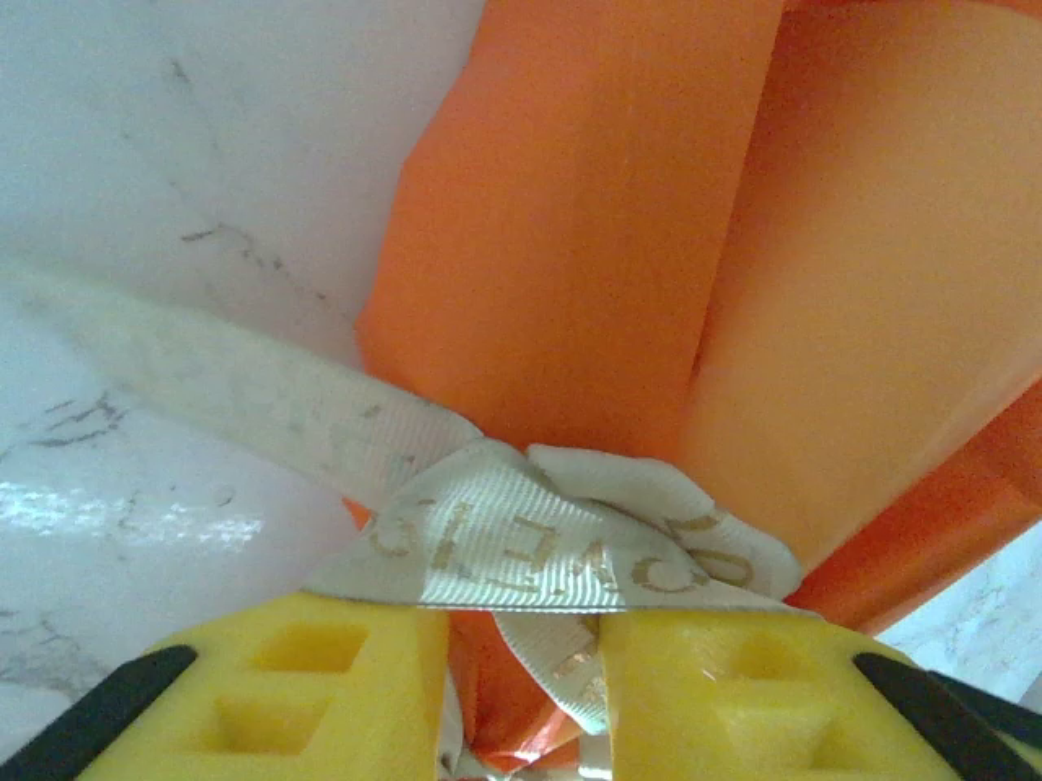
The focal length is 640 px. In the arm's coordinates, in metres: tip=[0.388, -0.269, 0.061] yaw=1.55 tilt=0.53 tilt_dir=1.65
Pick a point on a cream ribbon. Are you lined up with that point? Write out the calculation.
Cream ribbon: at (489, 545)
Spot straight below the gripper: (525, 586)
Gap right in the image ≈ -0.010 m
Gap up in the image ≈ 0.021 m
Image right, in the arm's axes = (cos(yaw), sin(yaw)) = (cos(1.55), sin(1.55)) = (0.021, 1.000)
Image up, in the arm's axes = (-sin(yaw), cos(yaw)) = (-1.000, 0.021)
Move = gap right × image right + gap up × image up = -0.010 × (0.021, 1.000) + 0.021 × (-1.000, 0.021) = (-0.021, -0.010) m
New position = tip + move = (0.388, -0.269) + (-0.021, -0.010) = (0.367, -0.279) m
Distance to move = √((-0.021)² + (-0.010)²) = 0.023 m
Lined up (within 0.02 m)? 0.023 ≥ 0.02, so no
